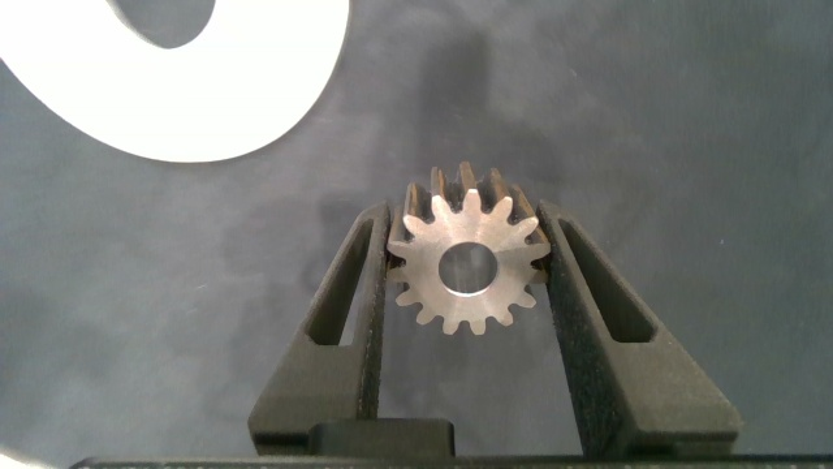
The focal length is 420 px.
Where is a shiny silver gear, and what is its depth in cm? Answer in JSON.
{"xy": [470, 213], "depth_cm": 10.2}
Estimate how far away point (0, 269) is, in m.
0.211
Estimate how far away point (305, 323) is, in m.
0.080
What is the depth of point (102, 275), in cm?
21.2
